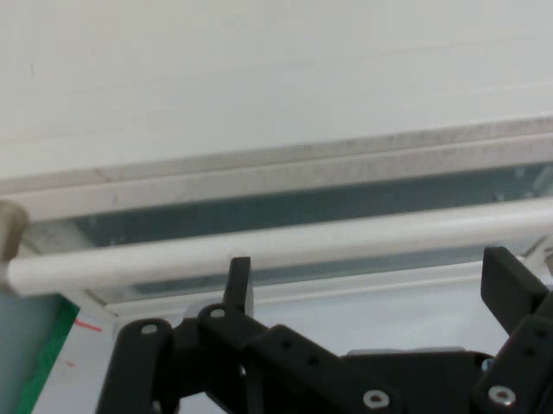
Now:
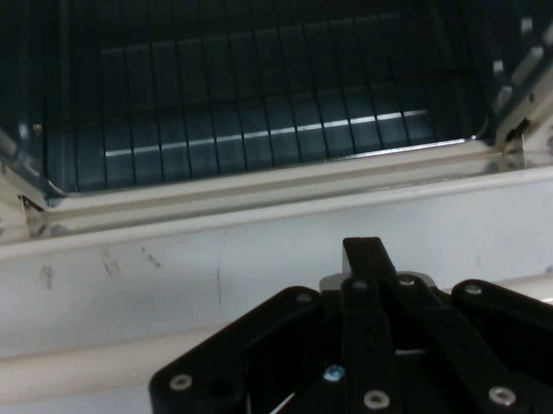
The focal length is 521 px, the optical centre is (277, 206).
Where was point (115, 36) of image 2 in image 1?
hidden
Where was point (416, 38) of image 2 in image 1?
hidden
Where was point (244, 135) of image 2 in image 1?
hidden
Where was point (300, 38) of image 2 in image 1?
hidden
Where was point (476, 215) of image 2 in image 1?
[487, 323]
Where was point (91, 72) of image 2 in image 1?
hidden
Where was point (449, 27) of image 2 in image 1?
hidden
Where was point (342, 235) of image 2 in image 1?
[369, 336]
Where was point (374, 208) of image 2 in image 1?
[397, 313]
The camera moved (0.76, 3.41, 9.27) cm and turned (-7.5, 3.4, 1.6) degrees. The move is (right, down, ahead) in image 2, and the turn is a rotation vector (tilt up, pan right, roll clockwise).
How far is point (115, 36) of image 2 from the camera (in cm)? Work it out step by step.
Match in image 1: hidden, so can't triangulate
Depth by eye ≈ 50.4 cm
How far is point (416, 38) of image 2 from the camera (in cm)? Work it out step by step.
Match in image 1: hidden, so can't triangulate
Depth by eye ≈ 50.2 cm
